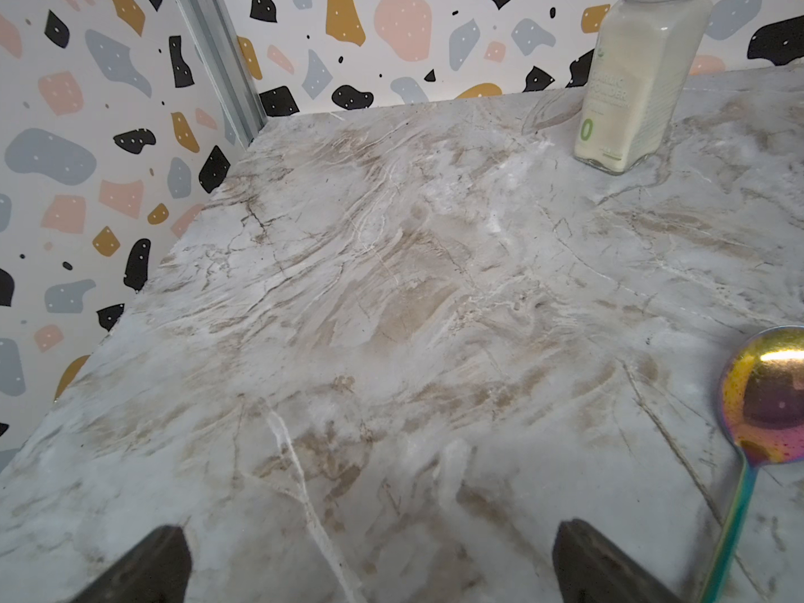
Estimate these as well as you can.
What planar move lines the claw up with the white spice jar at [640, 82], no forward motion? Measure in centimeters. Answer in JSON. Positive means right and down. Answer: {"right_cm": 15.5, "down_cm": -10.8}
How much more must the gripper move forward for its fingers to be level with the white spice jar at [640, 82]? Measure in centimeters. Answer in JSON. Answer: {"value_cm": 19.3}
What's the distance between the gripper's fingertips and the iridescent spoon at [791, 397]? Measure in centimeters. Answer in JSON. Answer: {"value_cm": 17.1}
